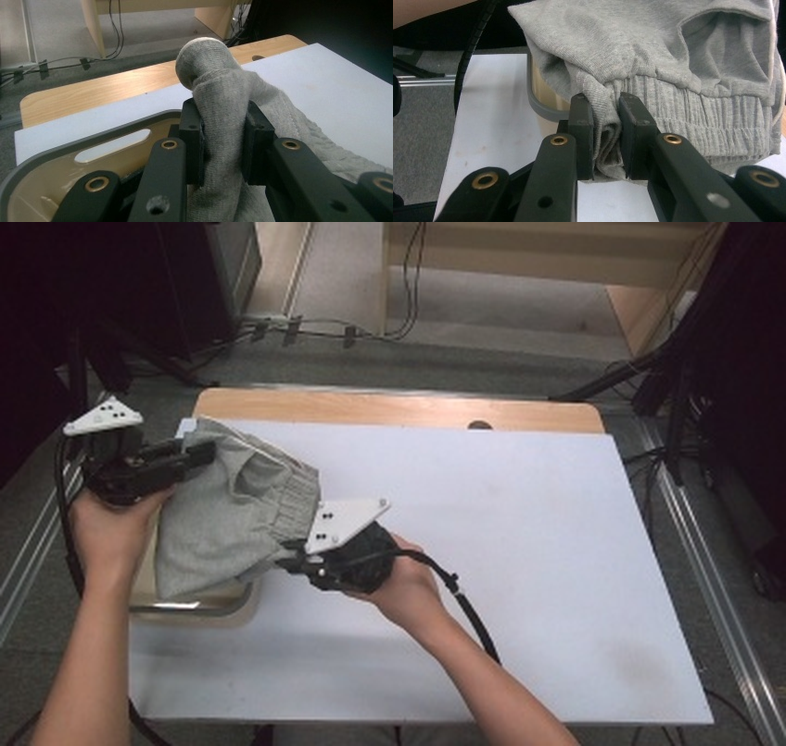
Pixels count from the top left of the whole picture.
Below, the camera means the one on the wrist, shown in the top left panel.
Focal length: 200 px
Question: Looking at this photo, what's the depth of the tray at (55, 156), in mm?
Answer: 191 mm

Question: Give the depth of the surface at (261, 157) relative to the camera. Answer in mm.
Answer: 78 mm

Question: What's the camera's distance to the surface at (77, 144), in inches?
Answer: 7.8 in

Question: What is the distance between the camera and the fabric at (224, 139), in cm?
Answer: 8.3 cm

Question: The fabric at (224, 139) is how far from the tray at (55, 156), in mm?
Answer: 185 mm

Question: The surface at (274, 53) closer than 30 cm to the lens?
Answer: no

